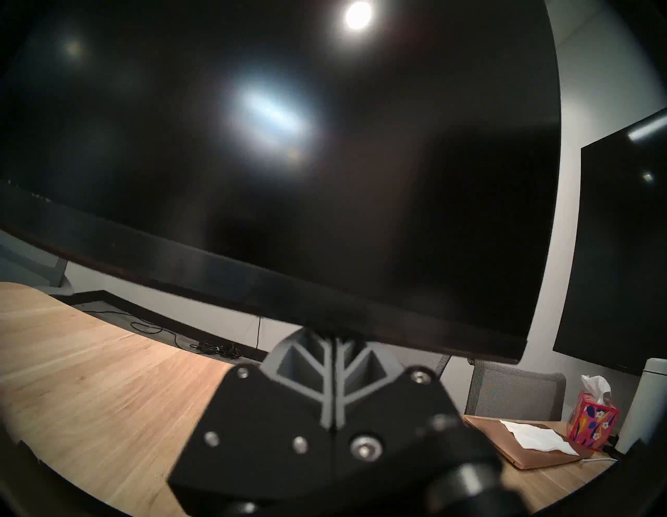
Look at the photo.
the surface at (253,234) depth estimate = 3.4 inches
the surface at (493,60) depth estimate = 4.5 inches
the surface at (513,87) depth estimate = 4.7 inches
